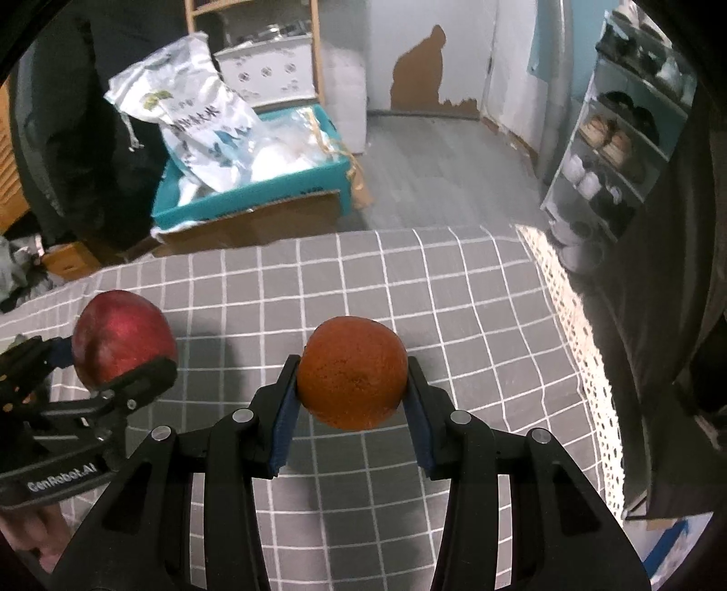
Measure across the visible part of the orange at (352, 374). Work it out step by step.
Real span: about 4.2 cm
Edge pixels: (334, 427), (372, 320)
Span in the image = sqrt((372 - 334)^2 + (427 - 320)^2) = 114 px
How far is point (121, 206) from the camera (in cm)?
50.8
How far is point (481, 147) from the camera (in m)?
1.15
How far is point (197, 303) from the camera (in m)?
0.26
